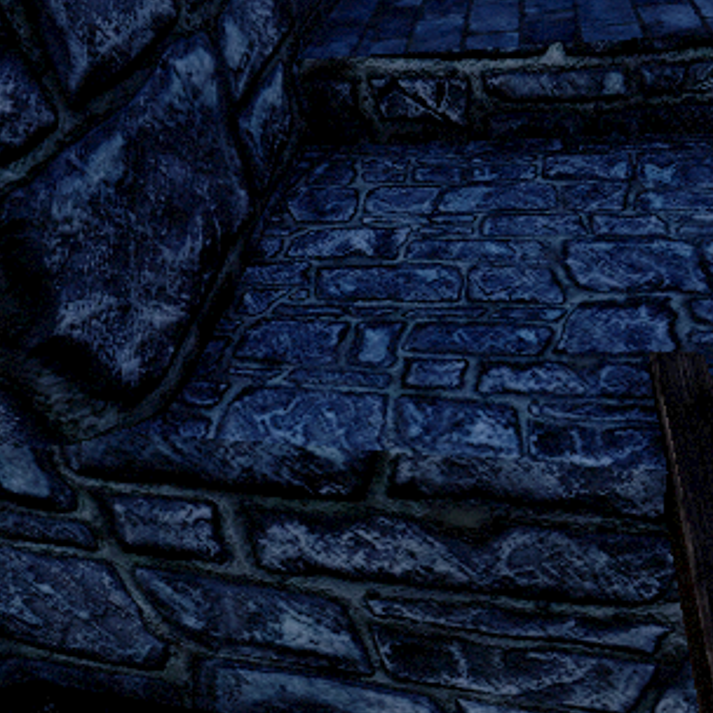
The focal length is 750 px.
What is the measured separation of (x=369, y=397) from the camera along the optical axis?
7.94 ft

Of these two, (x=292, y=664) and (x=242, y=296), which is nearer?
(x=242, y=296)

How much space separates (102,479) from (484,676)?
1535 mm

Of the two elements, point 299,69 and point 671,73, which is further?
point 299,69

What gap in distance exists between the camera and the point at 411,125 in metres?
3.56

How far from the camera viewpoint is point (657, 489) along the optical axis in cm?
215

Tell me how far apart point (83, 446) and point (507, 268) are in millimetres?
1606

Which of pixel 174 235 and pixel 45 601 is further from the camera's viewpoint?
pixel 45 601

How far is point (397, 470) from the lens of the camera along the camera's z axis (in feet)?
7.58

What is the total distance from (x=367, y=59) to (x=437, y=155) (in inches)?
22.4

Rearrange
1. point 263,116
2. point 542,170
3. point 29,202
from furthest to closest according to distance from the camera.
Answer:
1. point 542,170
2. point 263,116
3. point 29,202

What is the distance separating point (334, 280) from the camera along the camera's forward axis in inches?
113

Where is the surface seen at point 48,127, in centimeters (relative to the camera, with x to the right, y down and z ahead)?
(-73, -54, 169)

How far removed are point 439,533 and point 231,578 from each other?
0.86 metres

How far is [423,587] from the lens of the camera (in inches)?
106

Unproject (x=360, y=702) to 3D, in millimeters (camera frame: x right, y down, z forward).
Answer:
(5, 1327, 3323)

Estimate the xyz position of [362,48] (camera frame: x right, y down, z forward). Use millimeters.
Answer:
(27, -1518, 3470)

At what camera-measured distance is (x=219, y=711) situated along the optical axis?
367 cm

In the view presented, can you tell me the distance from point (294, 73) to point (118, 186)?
1.71m

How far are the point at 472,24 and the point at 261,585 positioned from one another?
8.90 feet

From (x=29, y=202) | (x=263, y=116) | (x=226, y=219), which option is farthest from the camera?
(x=263, y=116)

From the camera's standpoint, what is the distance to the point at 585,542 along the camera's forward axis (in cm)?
236

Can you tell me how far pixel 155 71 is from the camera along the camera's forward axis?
2147 millimetres
